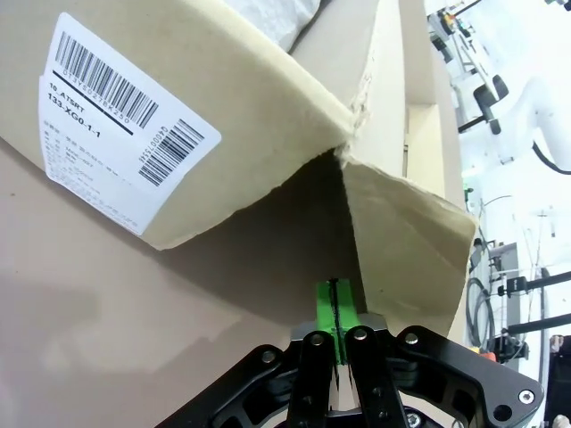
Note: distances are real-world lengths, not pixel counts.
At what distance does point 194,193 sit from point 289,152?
34 millimetres

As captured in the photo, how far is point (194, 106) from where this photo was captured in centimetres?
6.2

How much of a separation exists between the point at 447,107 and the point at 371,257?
1.931ft

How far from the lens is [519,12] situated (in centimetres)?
163.7

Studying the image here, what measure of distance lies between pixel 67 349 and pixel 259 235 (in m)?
0.122

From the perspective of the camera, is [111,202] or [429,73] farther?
[429,73]

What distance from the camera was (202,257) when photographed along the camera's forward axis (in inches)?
6.43

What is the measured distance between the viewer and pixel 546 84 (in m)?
0.529

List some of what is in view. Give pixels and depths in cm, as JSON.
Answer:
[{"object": "white barcode label", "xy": [117, 117], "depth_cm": 6.9}]

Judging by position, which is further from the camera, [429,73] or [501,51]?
[501,51]

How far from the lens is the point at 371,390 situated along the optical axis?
0.256 ft

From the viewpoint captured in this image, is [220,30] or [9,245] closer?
[220,30]

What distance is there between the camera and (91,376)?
11.0cm

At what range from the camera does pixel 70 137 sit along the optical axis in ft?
0.268

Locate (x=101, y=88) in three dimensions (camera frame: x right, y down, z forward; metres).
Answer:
(-0.044, -0.031, 0.062)

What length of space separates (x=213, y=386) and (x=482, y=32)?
2919 millimetres

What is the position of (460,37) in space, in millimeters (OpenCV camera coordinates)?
(1349, -1439, 2009)

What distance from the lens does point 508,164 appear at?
64.2 centimetres
